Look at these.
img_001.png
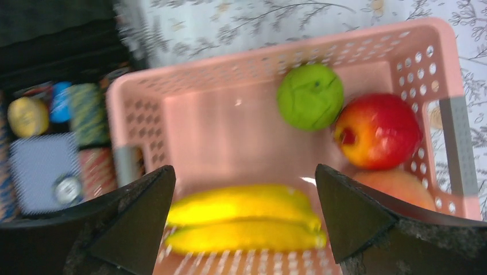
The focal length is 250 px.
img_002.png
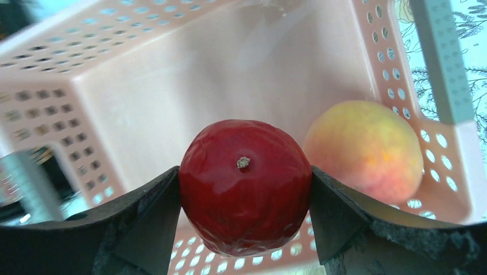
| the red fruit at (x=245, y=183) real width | 64 millimetres |
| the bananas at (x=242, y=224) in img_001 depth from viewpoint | 264 millimetres |
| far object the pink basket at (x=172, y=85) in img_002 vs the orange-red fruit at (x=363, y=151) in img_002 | the pink basket |
